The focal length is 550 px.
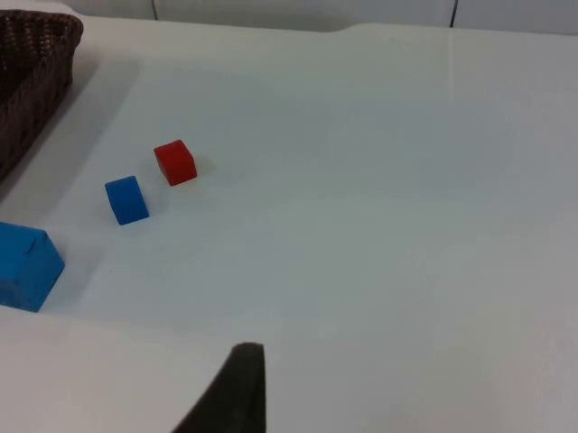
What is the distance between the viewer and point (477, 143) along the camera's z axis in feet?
1.877

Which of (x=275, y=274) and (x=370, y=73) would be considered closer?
(x=275, y=274)

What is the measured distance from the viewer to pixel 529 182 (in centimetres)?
53.4

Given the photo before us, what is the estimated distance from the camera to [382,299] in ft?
1.482

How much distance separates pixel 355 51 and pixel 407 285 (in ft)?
1.152

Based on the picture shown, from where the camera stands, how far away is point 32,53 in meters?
0.634

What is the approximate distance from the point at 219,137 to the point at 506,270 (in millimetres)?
314

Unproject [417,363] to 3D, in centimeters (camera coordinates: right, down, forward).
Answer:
(9.7, 9.9, 41.5)

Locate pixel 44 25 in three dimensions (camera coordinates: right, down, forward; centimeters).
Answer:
(-26.6, -22.6, 60.7)

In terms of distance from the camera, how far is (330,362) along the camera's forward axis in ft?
1.369

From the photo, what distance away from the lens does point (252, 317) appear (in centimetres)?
44.4

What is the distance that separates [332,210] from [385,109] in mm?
163

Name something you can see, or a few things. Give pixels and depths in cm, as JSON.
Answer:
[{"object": "blue cube", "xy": [125, 199], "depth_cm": 49.5}]

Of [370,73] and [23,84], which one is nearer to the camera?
[23,84]

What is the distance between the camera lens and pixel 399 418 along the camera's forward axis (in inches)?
15.31

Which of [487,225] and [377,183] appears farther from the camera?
[377,183]

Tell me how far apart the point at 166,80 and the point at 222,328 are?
1.145 ft

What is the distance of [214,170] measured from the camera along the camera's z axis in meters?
0.556
